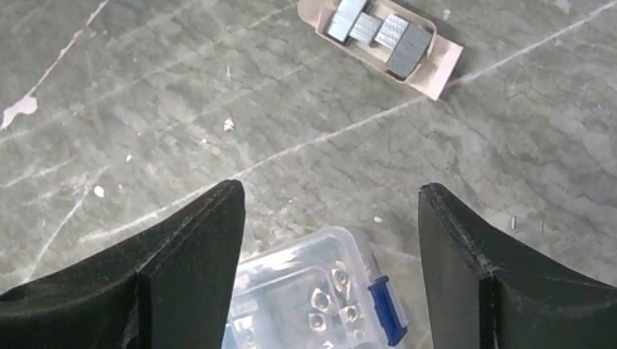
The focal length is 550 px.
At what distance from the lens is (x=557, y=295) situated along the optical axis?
67mm

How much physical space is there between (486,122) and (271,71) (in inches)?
4.65

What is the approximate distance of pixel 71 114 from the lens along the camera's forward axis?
348mm

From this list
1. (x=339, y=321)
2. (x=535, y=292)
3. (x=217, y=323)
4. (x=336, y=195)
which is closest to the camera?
(x=535, y=292)

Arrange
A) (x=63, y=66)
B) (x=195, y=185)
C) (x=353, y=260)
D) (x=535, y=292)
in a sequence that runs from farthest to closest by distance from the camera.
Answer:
(x=63, y=66), (x=195, y=185), (x=353, y=260), (x=535, y=292)

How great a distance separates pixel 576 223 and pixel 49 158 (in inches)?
12.06

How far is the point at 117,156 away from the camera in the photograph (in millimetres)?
335

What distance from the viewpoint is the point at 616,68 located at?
0.235 m

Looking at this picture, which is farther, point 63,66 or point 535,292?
point 63,66

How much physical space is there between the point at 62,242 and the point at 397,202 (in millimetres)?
211

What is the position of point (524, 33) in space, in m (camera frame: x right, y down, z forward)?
(0.103, -0.067, 0.249)

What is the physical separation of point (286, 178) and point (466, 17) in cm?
12.5

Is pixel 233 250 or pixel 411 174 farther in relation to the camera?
pixel 411 174

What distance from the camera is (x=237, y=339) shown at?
0.287 metres

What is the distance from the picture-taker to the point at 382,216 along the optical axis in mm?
276

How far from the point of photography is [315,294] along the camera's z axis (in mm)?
280

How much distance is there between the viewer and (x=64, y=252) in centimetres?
35.0

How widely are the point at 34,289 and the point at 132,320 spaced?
0.056 feet

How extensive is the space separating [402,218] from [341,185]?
0.035 metres

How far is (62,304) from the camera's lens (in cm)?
7.3

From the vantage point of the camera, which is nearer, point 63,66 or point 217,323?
point 217,323

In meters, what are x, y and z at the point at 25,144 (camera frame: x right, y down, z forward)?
(-0.180, -0.020, 0.362)

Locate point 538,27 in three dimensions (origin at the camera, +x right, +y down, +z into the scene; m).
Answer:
(0.109, -0.070, 0.247)
